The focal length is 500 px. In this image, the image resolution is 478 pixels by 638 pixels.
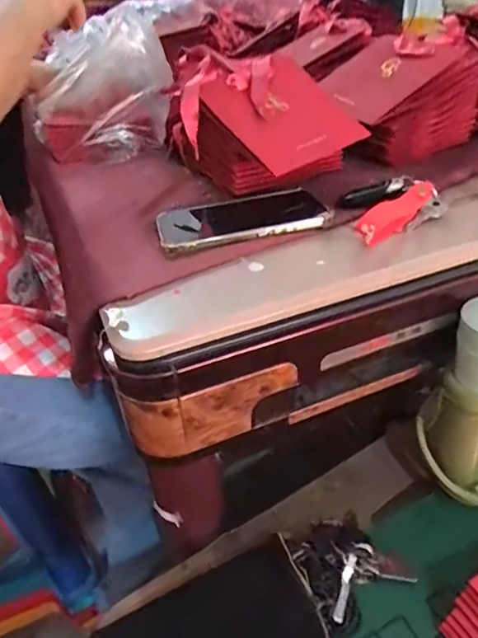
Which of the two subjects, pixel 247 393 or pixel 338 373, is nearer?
pixel 247 393

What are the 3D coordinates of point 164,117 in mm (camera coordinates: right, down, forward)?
(-93, -251, 620)

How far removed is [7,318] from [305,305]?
1.245ft

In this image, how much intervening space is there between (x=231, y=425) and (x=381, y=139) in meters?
0.38

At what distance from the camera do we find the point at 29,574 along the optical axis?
0.77m

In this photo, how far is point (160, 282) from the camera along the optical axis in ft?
1.36

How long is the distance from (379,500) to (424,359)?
17.2 cm

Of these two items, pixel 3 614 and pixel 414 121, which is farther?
pixel 3 614

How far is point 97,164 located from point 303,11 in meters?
0.43

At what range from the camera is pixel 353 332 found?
0.42 meters

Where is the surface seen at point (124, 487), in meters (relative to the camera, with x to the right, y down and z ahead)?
(-0.155, 0.229, 0.676)

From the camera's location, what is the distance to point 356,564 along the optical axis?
0.46 metres

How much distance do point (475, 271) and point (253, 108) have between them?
0.879 feet

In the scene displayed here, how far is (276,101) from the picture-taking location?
1.725 feet

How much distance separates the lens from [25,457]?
605mm

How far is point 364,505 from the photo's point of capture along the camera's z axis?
54.5 cm

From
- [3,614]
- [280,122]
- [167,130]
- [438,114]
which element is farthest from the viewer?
[3,614]

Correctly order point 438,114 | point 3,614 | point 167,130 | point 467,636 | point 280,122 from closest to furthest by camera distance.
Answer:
point 467,636 < point 280,122 < point 438,114 < point 167,130 < point 3,614

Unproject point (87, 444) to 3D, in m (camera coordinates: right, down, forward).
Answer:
(-0.192, 0.159, 0.632)

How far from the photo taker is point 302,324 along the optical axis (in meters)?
0.40

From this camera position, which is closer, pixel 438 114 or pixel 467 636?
pixel 467 636

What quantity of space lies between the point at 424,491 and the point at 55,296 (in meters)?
0.61

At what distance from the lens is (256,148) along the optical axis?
1.573 feet
